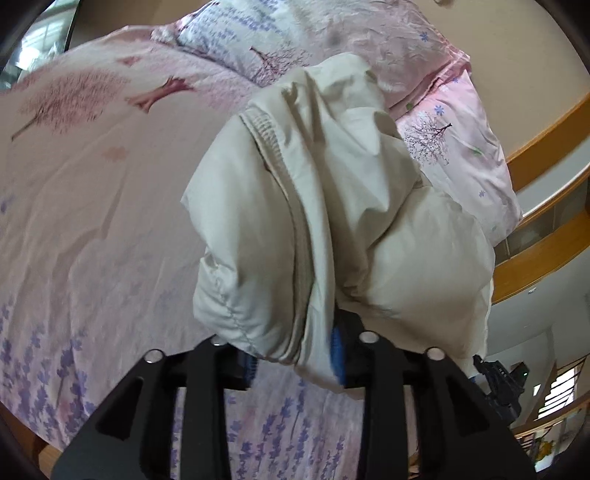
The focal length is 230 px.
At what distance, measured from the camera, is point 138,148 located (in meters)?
0.146

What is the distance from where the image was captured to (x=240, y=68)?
289 millimetres

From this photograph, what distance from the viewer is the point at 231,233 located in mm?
73

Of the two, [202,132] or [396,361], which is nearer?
[396,361]

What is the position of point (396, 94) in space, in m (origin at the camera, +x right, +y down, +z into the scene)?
(0.206, -0.296, 0.353)

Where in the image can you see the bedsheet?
(92, 222)

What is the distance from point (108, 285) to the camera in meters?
0.100

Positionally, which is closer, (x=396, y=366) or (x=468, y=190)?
(x=396, y=366)

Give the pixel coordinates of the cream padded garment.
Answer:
[332, 222]

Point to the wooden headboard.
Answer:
(546, 144)

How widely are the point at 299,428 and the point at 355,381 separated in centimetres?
11.7

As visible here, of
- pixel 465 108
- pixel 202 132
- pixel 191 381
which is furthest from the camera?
pixel 465 108

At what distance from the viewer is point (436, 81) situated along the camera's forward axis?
0.339m

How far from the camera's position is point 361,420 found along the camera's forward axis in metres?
0.166

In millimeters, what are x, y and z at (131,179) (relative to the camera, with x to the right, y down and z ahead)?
(-123, -47, 135)

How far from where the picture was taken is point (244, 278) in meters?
0.072

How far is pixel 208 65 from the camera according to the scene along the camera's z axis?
26.8cm

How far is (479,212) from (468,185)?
8.8 centimetres

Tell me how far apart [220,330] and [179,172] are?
0.144 m

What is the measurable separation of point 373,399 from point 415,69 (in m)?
0.523
